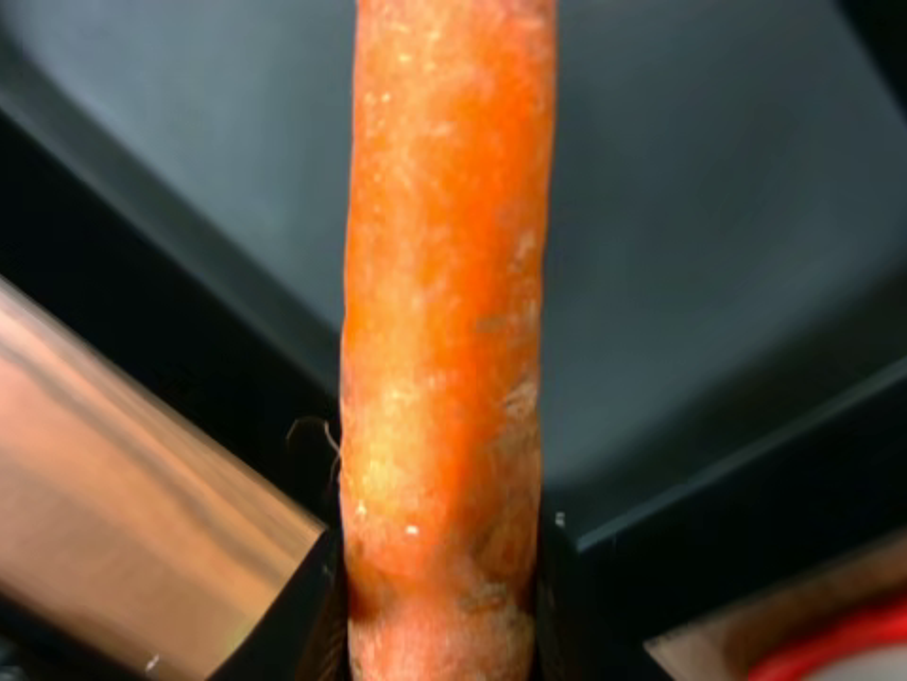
**Question:** In the camera on the hand, the black tray seen at 749,209 is how much up or down from the gripper center line? Use inches.
**Answer:** 1.3 inches up

**Question:** Advance the TCP 2 inches along its approach direction: would it remain short of the black tray seen at 749,209? True or false?
**Answer:** True

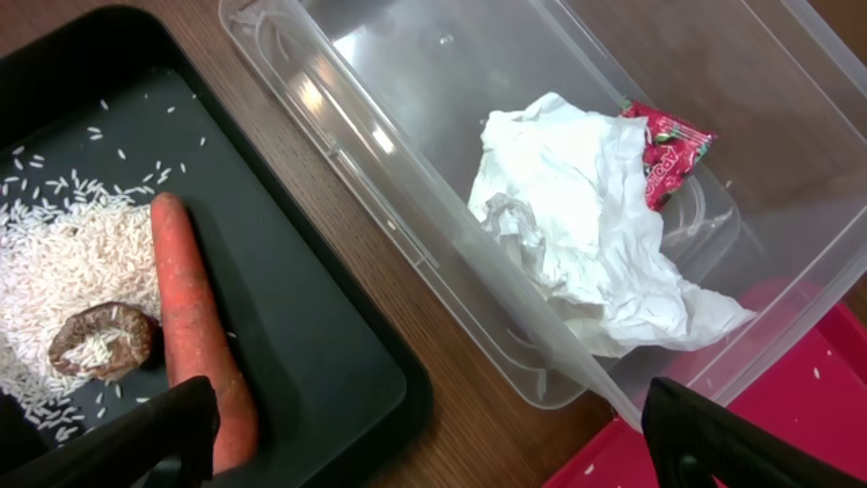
**Question:** Advance the TCP 2 inches along its approach direction: would it remain short of the carrot seen at 197,319? True or false?
**Answer:** True

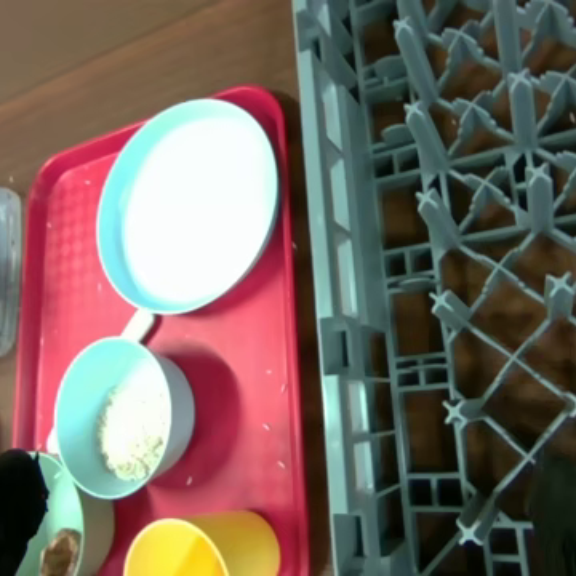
**Question:** Advance the TCP 22 inches along its approach direction: would it remain short of the grey rack seen at 544,240? True or false?
**Answer:** False

